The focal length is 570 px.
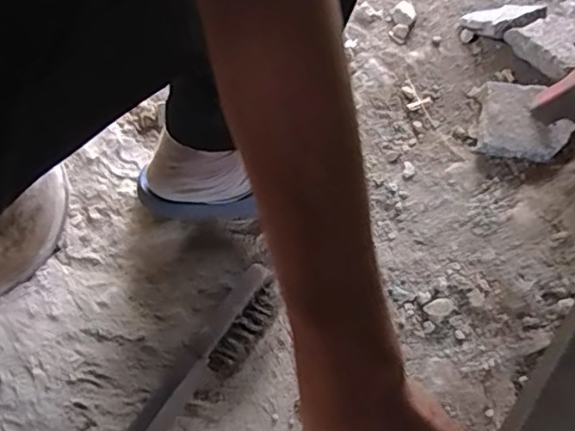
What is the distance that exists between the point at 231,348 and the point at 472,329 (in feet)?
0.866

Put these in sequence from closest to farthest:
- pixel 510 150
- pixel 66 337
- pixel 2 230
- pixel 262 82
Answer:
pixel 262 82, pixel 2 230, pixel 66 337, pixel 510 150

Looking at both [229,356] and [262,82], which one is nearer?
[262,82]

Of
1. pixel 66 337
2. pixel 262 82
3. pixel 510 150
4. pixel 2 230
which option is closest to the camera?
pixel 262 82

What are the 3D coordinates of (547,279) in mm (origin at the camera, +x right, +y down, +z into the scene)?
(284, 70, 640)

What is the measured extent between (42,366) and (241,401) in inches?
8.12

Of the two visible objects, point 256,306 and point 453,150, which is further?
point 453,150

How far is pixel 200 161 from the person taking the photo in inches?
21.51

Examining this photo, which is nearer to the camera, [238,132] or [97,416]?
[238,132]

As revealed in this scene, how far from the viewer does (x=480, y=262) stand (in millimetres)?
650

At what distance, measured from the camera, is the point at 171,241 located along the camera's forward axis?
63.4 centimetres

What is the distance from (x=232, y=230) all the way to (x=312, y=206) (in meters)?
0.377

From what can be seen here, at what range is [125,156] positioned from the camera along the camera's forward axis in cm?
67.8

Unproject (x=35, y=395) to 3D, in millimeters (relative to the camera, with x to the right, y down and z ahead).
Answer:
(-253, 180, 554)

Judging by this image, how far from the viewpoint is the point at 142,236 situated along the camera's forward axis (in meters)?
0.634

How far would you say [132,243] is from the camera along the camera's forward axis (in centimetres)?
63.1

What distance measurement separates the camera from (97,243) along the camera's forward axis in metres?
0.629

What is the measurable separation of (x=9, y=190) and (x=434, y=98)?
56.7cm

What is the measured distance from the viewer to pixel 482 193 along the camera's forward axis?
698 millimetres

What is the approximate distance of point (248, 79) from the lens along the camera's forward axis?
0.271 m

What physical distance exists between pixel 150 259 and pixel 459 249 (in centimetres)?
35.3

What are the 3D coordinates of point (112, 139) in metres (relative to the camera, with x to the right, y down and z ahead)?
(-0.215, -0.092, 0.679)

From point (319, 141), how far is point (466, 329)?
425 mm
